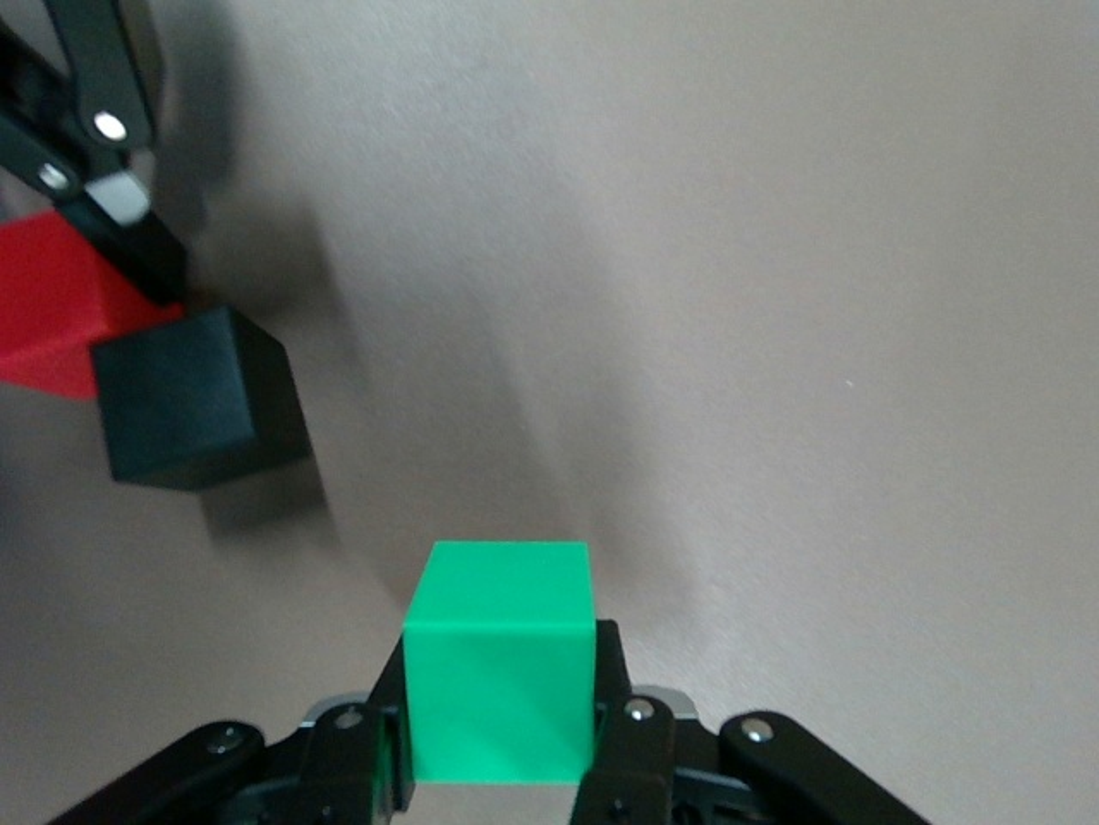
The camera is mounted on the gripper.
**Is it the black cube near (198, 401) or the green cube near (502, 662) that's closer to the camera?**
green cube

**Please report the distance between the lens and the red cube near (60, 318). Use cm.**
15

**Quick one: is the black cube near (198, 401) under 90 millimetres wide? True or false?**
True

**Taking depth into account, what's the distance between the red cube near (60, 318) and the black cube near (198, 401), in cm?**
4

